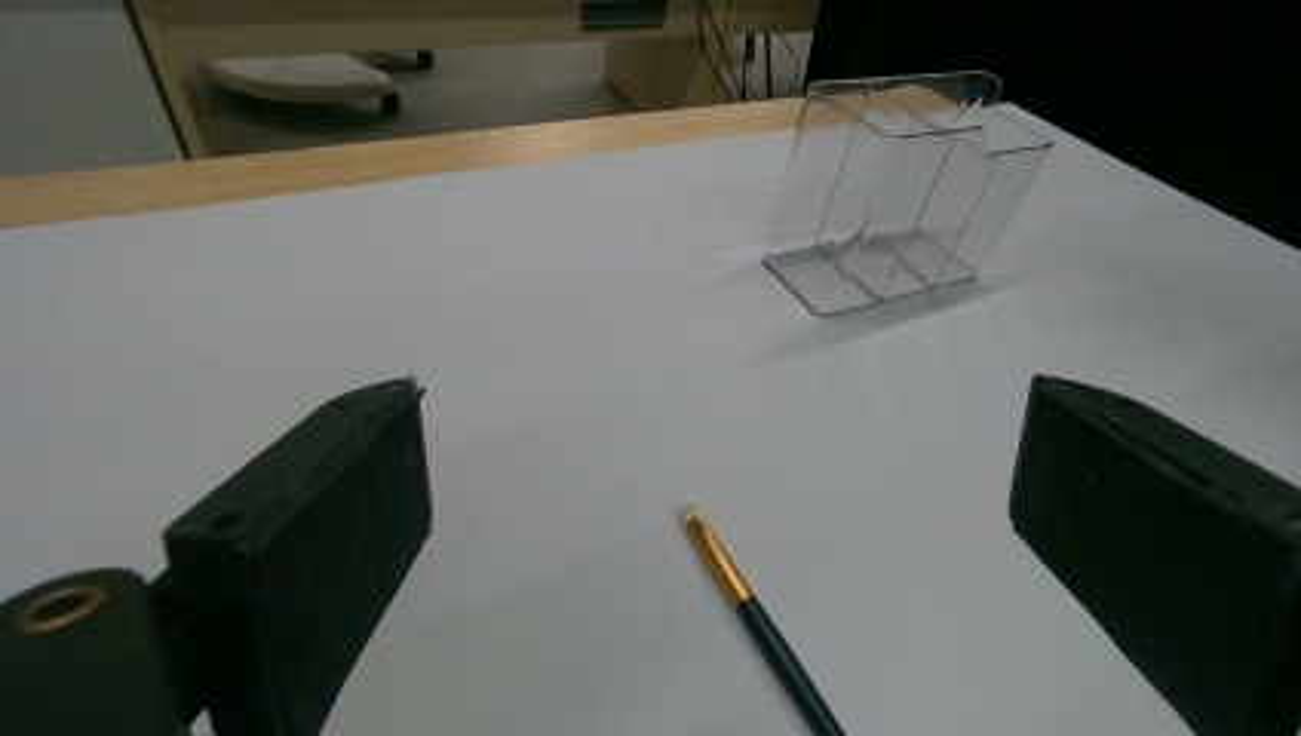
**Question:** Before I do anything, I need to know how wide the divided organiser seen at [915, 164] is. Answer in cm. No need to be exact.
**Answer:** 14 cm

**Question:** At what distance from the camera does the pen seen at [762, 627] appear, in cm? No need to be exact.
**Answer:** 22 cm

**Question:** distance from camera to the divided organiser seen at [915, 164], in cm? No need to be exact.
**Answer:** 30 cm

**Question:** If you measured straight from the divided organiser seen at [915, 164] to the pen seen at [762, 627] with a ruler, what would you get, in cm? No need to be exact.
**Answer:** 21 cm

